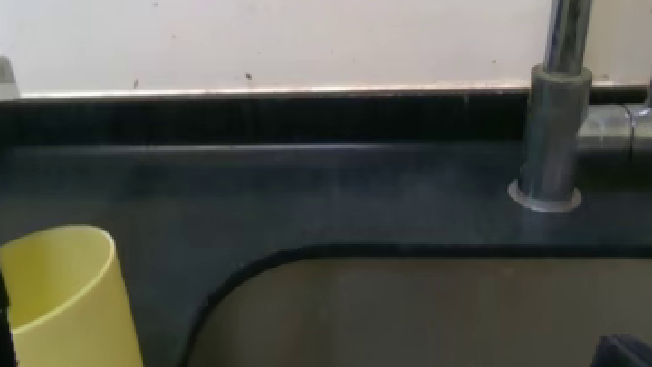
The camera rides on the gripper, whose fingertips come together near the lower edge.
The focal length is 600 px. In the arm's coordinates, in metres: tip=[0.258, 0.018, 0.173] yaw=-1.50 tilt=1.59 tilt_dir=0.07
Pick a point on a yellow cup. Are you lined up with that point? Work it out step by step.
Yellow cup: at (67, 329)
Spot straight below the gripper: below the image
Gap right in the image ≈ -0.090 m
Gap up in the image ≈ 0.084 m
Image right, in the arm's axes = (cos(yaw), sin(yaw)) = (cos(-1.50), sin(-1.50)) = (0.071, -0.997)
Image up, in the arm's axes = (-sin(yaw), cos(yaw)) = (0.997, 0.071)
Move = gap right × image right + gap up × image up = -0.090 × (0.071, -0.997) + 0.084 × (0.997, 0.071) = (0.077, 0.096) m
New position = tip + move = (0.258, 0.018) + (0.077, 0.096) = (0.335, 0.114) m
Length of the move = √(0.077² + 0.096²) = 0.123 m
Lined up (within 0.02 m)? 0.123 ≥ 0.02, so no
